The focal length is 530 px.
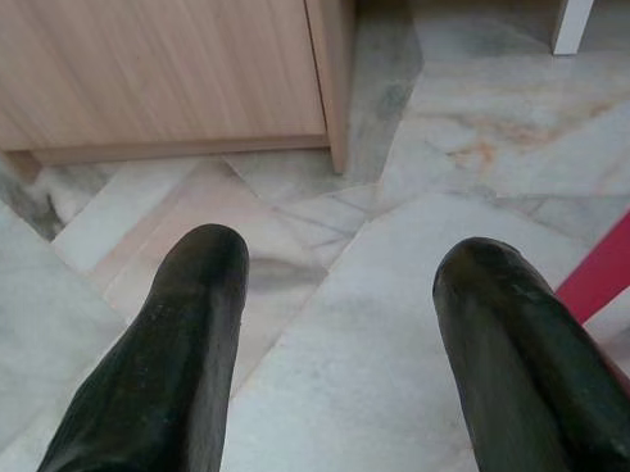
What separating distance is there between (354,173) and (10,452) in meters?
0.631

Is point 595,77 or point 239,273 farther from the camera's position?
point 595,77

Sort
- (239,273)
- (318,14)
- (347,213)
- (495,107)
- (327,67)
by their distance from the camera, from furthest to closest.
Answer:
(495,107) → (347,213) → (327,67) → (318,14) → (239,273)

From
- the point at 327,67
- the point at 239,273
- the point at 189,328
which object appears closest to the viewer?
the point at 189,328

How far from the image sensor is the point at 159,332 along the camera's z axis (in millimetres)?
66

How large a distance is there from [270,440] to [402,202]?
396 mm

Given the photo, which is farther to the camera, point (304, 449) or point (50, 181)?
point (50, 181)

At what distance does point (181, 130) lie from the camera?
2.601 ft

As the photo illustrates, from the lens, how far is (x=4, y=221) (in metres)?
0.906

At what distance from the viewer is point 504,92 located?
35.39 inches

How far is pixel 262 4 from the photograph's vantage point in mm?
603

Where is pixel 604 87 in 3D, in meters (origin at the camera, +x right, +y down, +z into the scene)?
(0.485, -0.248, 0.873)

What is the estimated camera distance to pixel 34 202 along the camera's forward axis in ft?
3.025

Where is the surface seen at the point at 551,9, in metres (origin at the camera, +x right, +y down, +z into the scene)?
(0.451, -0.433, 0.998)

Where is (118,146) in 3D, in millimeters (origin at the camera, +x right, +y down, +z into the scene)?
(-322, -146, 847)

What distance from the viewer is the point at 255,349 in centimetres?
69.6

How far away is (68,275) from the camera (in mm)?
818

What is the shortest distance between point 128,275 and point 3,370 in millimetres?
222

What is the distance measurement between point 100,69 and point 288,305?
16.34 inches

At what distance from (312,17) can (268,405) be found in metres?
0.478

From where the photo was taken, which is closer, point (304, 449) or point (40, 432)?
point (304, 449)

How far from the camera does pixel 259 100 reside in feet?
2.394

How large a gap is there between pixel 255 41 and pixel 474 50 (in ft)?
1.637
